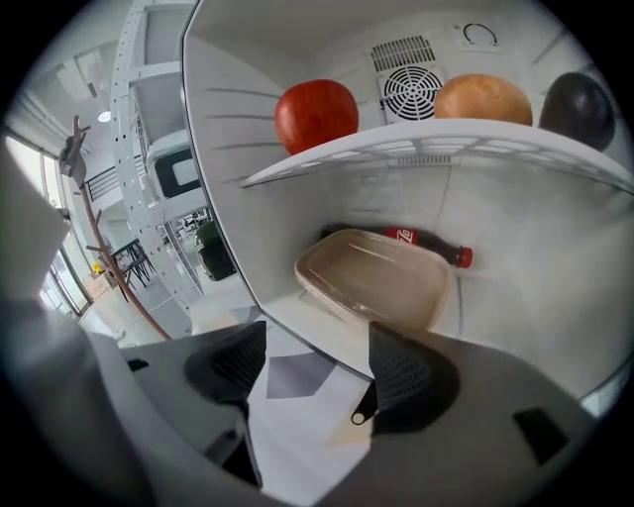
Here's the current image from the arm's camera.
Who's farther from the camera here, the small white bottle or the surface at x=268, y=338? no small white bottle visible
Where in the image do you see the cola bottle, and how far from the camera (in centimeters)? x=425, y=242, 17.6 cm
Where in the image do you see the mini fridge, and how far from the camera (in centimeters)? x=229, y=197, 15.4 cm
How do the surface at x=264, y=223 and the surface at x=374, y=327 compare, which is closer to the camera? the surface at x=374, y=327
